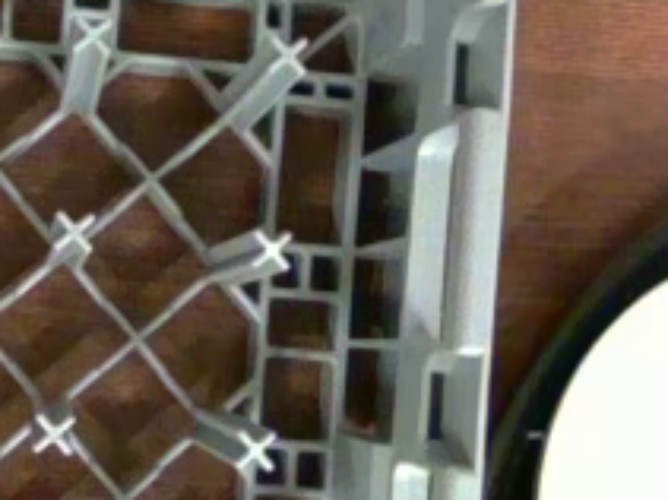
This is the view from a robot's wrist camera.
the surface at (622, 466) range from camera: 39.5 cm
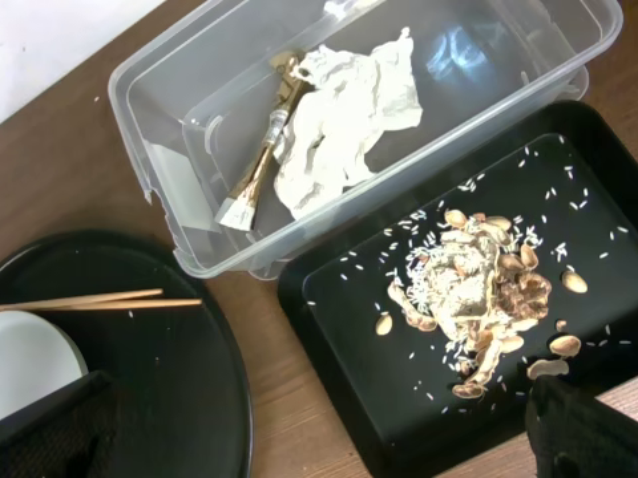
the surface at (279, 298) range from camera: 35.4 cm
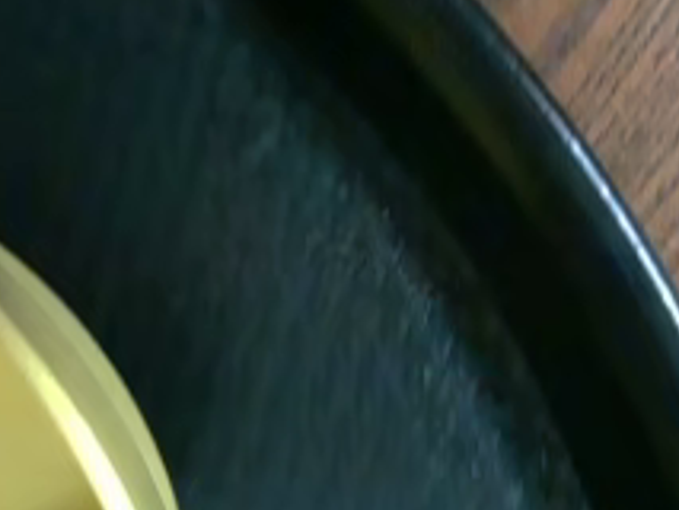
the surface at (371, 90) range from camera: 11.9 cm
